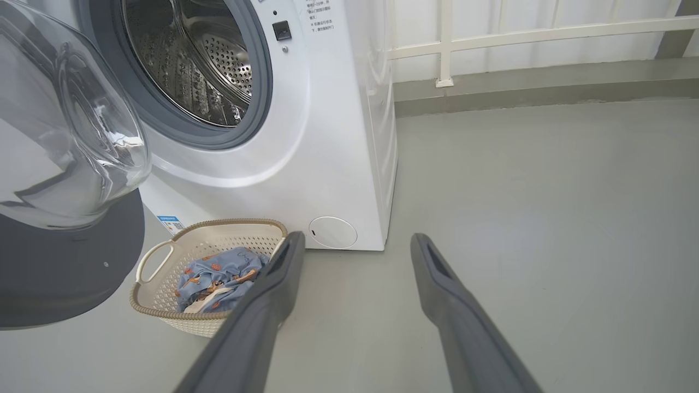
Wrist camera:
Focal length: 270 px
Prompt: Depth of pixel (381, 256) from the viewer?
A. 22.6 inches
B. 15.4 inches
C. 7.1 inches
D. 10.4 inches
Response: A. 22.6 inches

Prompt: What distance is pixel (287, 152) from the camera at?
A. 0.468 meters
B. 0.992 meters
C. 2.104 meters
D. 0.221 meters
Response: A. 0.468 meters

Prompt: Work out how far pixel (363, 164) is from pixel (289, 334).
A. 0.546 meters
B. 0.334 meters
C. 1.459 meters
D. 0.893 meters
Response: B. 0.334 meters

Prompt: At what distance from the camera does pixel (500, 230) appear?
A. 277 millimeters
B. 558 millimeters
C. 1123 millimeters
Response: B. 558 millimeters

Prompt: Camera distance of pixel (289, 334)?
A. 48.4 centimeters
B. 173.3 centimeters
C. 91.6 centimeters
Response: A. 48.4 centimeters

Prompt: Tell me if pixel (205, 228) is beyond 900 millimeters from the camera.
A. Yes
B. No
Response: B. No

